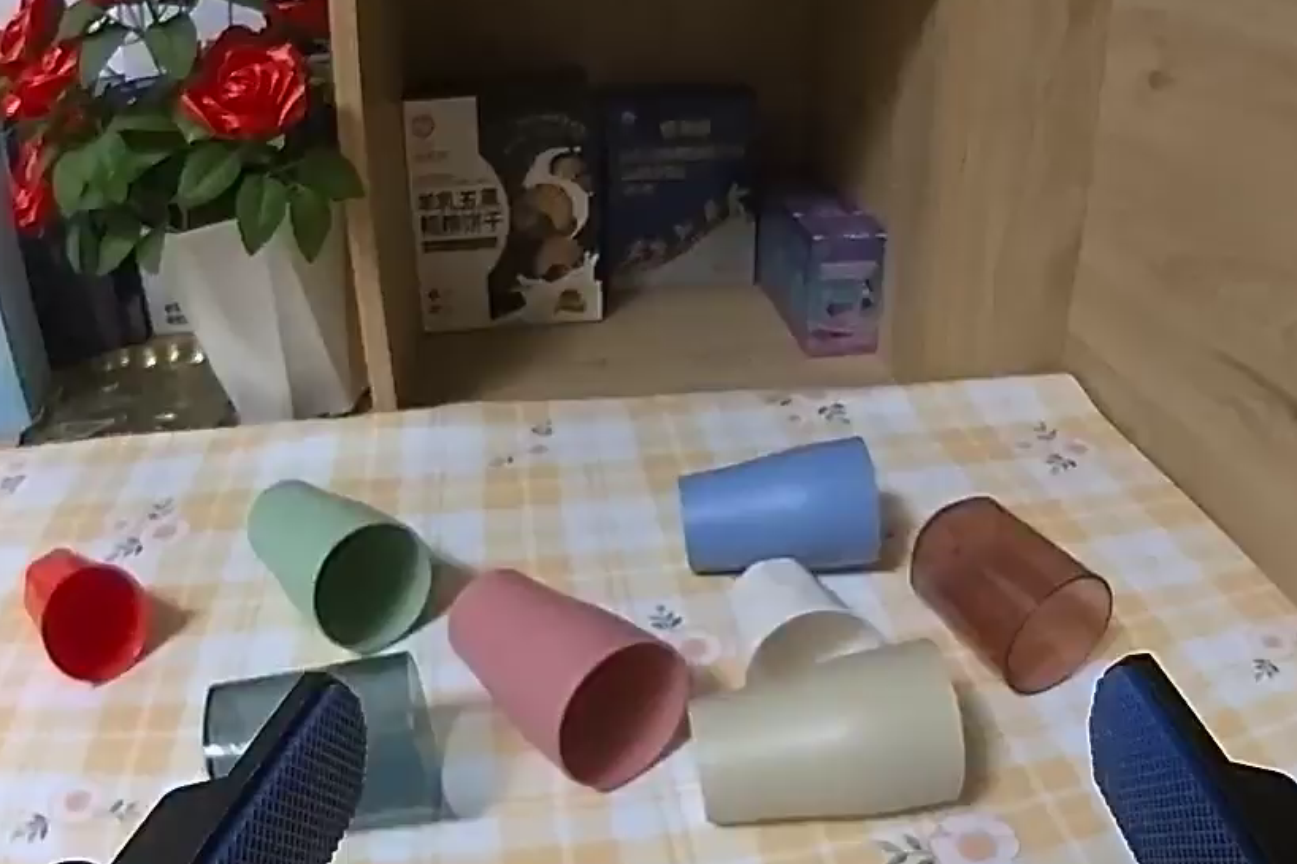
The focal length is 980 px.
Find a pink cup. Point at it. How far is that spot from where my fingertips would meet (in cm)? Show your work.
Where the fingertips would meet: pixel (727, 696), depth ≈ 12.9 cm
Pink cup: pixel (571, 674), depth ≈ 37.9 cm
Forward = object depth - fingertip depth = 37.9 - 12.9 = 25.0 cm
Right of the fingertips ≈ -6.0 cm
Down from the fingertips ≈ 6.2 cm
Straight-line distance = √(forward² + right² + down²) = √(25.0² + (-6.0)² + 6.2²) = 26.4 cm
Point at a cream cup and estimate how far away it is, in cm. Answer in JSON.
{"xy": [833, 737], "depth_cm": 36.9}
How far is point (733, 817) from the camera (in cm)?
37.5
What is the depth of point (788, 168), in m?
1.003
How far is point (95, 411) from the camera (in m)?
0.759
